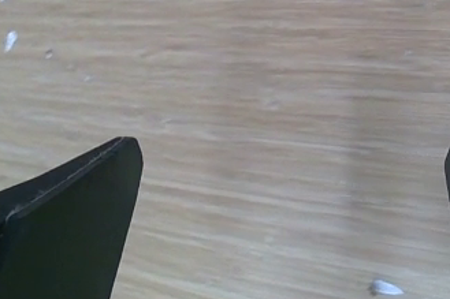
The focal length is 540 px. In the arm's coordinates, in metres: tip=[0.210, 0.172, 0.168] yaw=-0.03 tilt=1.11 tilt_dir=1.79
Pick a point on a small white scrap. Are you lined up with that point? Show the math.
Small white scrap: pixel (380, 287)
Spot straight below the gripper: (419, 173)
Gap right in the image ≈ -0.023 m
Gap up in the image ≈ -0.061 m
Image right, in the arm's axes = (cos(yaw), sin(yaw)) = (cos(-0.03), sin(-0.03)) = (1.000, -0.030)
Image up, in the arm's axes = (-sin(yaw), cos(yaw)) = (0.030, 1.000)
Move = gap right × image right + gap up × image up = -0.023 × (1.000, -0.030) + (-0.061) × (0.030, 1.000) = (-0.025, -0.060) m
New position = tip + move = (0.210, 0.172) + (-0.025, -0.060) = (0.185, 0.112) m
Length of the move = √((-0.025)² + (-0.060)²) = 0.065 m
Lined up (within 0.02 m)? 0.065 ≥ 0.02, so no
